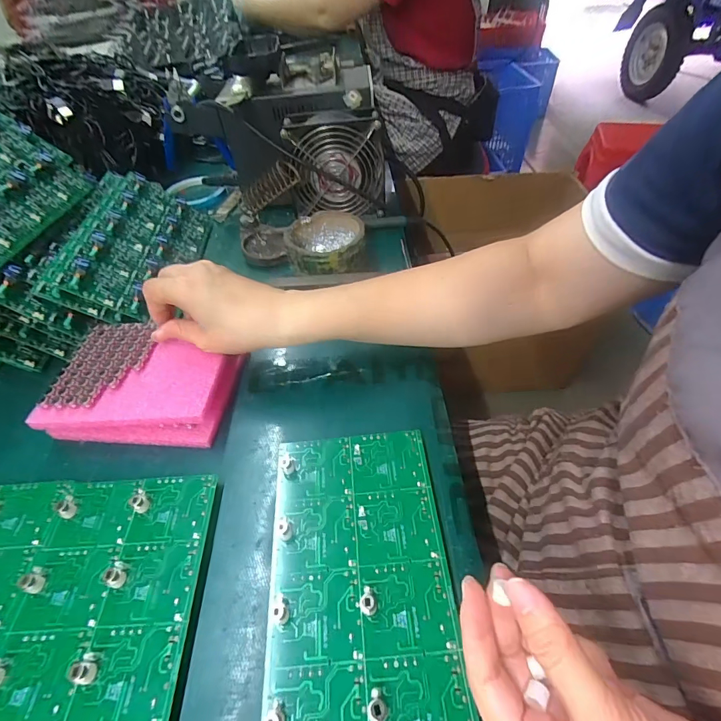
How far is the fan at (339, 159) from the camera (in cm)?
48.9
